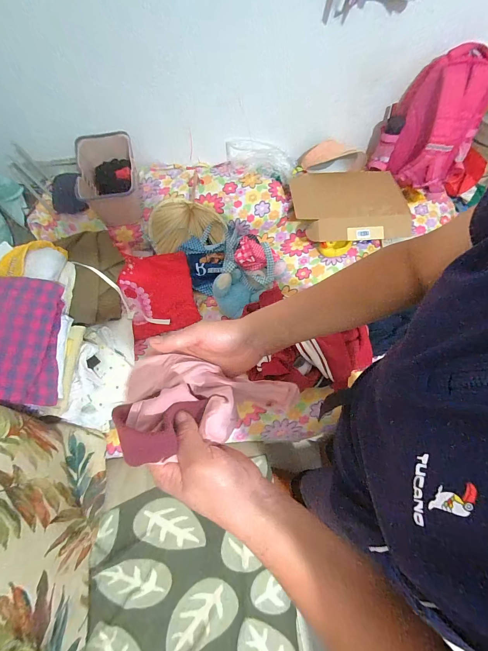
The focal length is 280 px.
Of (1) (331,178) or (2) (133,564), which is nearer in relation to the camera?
(2) (133,564)

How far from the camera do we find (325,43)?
0.91 meters

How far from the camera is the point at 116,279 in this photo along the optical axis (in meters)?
0.98

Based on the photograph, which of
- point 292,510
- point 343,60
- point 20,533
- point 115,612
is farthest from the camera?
point 343,60

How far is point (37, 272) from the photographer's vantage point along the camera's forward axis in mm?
811

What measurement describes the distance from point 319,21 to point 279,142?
18.79 inches

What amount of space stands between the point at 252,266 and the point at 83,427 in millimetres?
737

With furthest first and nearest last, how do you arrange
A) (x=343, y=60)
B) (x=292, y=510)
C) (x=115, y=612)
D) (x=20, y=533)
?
(x=343, y=60), (x=115, y=612), (x=20, y=533), (x=292, y=510)

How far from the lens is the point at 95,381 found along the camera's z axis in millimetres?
827

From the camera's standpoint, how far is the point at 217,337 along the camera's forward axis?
1.041 ft

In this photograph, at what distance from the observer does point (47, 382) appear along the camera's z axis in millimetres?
722

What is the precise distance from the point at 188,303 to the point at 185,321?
0.07m

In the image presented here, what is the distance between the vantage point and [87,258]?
95.0 cm

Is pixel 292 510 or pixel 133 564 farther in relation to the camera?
pixel 133 564

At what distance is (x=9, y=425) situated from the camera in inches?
25.38

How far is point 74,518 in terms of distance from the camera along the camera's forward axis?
2.288 ft

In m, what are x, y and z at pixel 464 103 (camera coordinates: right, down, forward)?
(0.731, -0.738, 0.945)

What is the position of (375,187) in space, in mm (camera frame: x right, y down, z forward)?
(547, -571, 1180)

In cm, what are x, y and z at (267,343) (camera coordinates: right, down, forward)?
(2.7, 2.1, 32.8)

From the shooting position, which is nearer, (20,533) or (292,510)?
(292,510)

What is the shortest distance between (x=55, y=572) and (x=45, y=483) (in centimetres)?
18.2

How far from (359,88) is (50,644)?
184.5 centimetres

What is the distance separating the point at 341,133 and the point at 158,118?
2.684 ft
